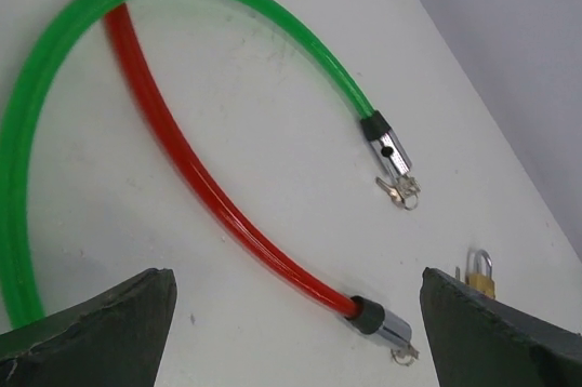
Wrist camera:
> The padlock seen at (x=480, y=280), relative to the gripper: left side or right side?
Right.
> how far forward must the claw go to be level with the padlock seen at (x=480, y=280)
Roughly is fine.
16cm.
